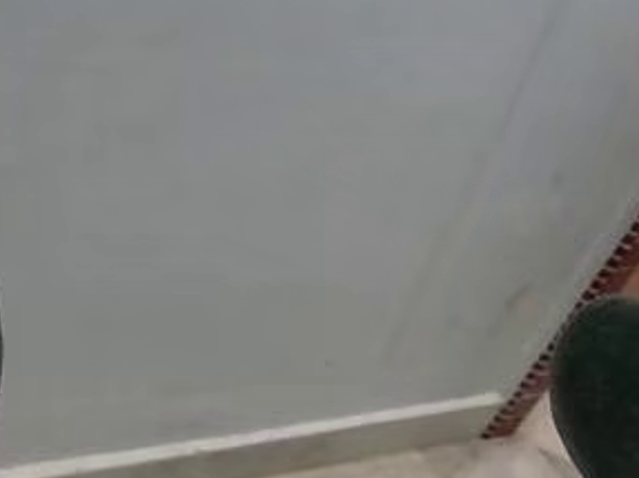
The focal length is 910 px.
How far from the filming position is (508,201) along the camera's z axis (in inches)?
41.09

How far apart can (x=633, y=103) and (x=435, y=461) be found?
556mm

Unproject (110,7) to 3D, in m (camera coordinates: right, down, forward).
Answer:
(-0.154, -0.169, 0.655)

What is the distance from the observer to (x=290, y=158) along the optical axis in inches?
33.23

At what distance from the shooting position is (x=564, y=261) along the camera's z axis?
118.6 centimetres

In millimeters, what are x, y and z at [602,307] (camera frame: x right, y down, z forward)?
(31, 8, 104)

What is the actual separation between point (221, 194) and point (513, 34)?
317mm

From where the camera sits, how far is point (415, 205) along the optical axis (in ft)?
3.18

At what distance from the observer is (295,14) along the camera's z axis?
745 millimetres

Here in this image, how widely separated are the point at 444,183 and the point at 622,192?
295 millimetres

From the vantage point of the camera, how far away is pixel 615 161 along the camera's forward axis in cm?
109.4

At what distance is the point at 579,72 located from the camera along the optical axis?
3.159 feet

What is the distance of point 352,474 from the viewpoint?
3.969 ft

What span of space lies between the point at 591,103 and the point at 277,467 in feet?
1.89

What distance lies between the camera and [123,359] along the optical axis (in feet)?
2.97

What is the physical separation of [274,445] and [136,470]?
0.605 ft

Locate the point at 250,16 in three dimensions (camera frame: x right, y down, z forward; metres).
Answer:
(-0.056, -0.176, 0.724)
